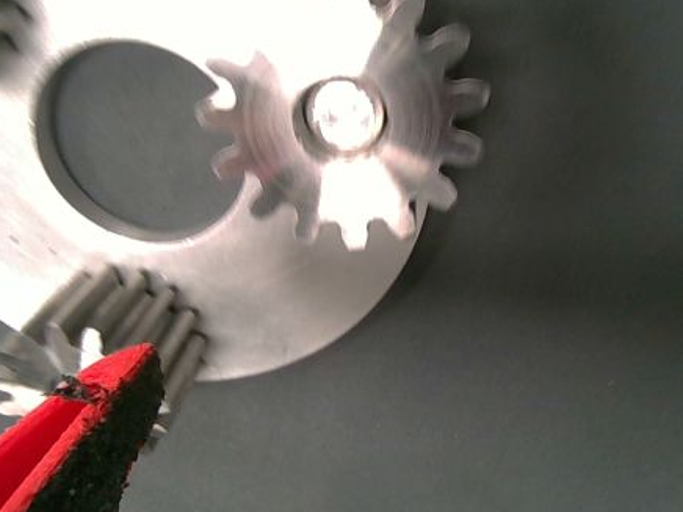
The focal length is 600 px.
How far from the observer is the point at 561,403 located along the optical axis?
0.591 ft

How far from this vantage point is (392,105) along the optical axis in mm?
101

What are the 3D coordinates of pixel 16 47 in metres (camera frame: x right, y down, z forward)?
(-0.071, -0.046, 0.134)

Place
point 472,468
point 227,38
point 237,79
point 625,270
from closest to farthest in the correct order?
1. point 237,79
2. point 227,38
3. point 625,270
4. point 472,468

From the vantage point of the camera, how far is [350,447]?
0.645 ft

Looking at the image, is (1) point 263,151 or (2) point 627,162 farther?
(2) point 627,162

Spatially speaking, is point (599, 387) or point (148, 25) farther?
point (599, 387)

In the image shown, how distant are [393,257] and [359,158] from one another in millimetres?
51

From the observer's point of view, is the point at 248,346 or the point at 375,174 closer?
the point at 375,174

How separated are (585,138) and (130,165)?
0.112 metres

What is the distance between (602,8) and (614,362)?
10.1 centimetres

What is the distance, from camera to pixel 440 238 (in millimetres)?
155

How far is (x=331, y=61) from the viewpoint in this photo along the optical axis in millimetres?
99

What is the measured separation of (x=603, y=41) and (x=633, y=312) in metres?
0.077

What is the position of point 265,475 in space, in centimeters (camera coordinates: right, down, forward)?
(-2.4, 7.2, 20.7)

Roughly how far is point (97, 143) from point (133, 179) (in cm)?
1.2

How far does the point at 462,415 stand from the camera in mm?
186

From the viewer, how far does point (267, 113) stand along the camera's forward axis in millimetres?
105

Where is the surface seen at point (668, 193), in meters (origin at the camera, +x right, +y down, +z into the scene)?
(0.082, -0.016, 0.143)

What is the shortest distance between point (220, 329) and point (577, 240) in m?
0.099

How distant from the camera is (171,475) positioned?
21.1 cm

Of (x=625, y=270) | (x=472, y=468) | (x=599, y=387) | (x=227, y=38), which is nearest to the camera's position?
(x=227, y=38)

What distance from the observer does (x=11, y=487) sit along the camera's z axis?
0.074 meters
